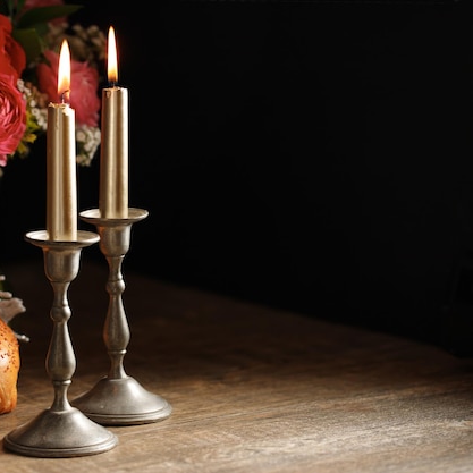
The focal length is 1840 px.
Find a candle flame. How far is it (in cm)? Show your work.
Pixel: (65, 72)
Edge pixels: (62, 102), (65, 40)
Apparent span = √((65 − 62)² + (102 − 40)²) = 62 px
True span ≈ 3.9 cm
Depth = focal length × true span ÷ apparent span = 1840 × 3.9 ÷ 62 = 115.7 cm
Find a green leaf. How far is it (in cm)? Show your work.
Pixel: (45, 15)
Edge pixels: (17, 22), (82, 6)
Apparent span = √((82 − 17)² + (22 − 6)²) = 67 px
True span ≈ 5.2 cm
Depth = focal length × true span ÷ apparent span = 1840 × 5.2 ÷ 67 = 142.8 cm
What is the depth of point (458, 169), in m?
1.471
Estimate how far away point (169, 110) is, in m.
1.766
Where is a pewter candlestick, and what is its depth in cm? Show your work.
Pixel: (61, 366)
Edge pixels: (59, 455), (61, 242)
Apparent span = √((61 − 59)² + (455 − 242)²) = 213 px
True span ≈ 13.6 cm
Depth = focal length × true span ÷ apparent span = 1840 × 13.6 ÷ 213 = 117.5 cm
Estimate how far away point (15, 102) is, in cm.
134.4
